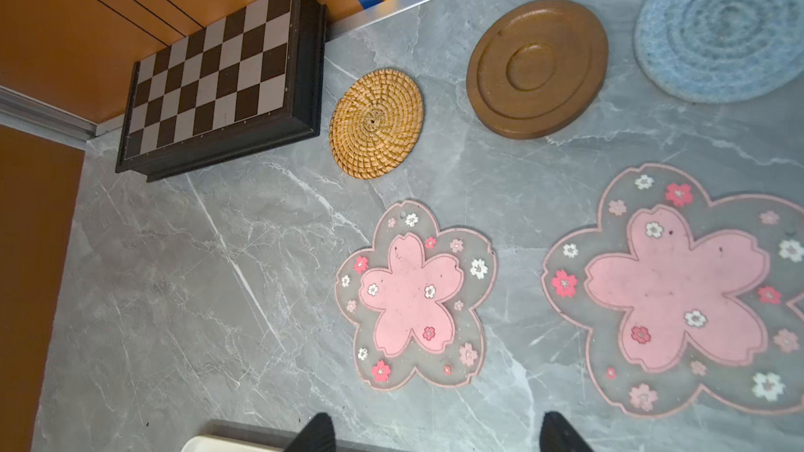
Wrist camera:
the tan rattan coaster located at (375, 125) - width: 106 millimeters
farther target (the chessboard, the tan rattan coaster located at (375, 125)): the chessboard
the chessboard width, estimated: 163 millimeters
measured depth of the blossom coaster located at (688, 276): 204 millimeters
